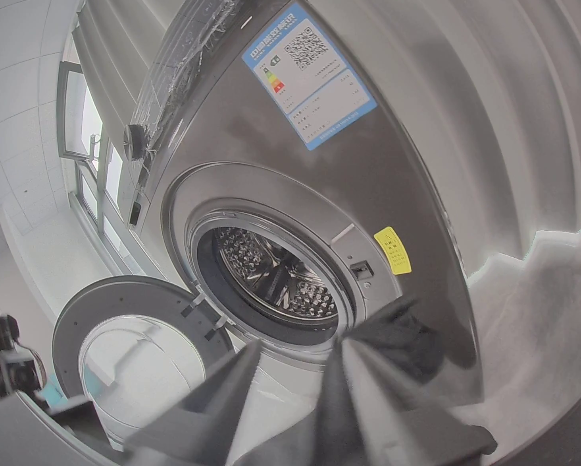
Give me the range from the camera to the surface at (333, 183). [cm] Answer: 17.6 cm.
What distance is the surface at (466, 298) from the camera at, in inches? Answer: 6.6 in.
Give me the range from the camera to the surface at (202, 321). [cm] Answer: 43.3 cm.
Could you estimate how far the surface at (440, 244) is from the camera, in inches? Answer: 6.2 in.
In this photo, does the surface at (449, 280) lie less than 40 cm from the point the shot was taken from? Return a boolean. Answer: True
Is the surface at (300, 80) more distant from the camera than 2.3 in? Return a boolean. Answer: True
